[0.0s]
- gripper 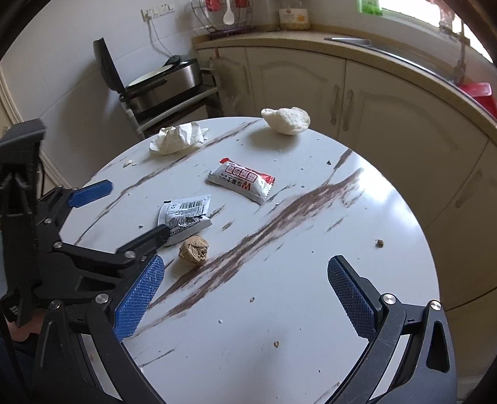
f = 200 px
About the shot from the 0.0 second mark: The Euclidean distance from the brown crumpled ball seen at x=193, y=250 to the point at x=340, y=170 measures 7.1 inches.
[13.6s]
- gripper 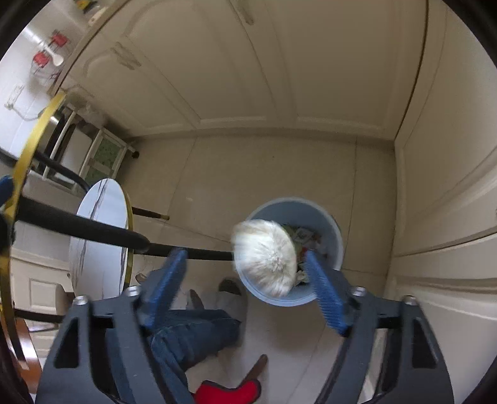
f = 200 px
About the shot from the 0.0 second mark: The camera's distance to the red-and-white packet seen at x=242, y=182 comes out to 8.3 inches.
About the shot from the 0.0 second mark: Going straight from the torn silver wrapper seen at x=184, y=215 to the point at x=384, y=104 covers 20.7 inches.
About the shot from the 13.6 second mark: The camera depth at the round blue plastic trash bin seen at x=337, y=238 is 14.9 inches.
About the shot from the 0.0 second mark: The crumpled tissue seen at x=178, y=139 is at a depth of 10.3 inches.
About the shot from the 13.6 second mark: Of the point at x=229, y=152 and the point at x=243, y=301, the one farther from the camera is the point at x=229, y=152.
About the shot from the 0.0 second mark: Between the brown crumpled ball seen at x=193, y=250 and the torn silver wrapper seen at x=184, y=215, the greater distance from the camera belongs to the torn silver wrapper.
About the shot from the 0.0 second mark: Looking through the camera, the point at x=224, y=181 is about 8.6 inches away.
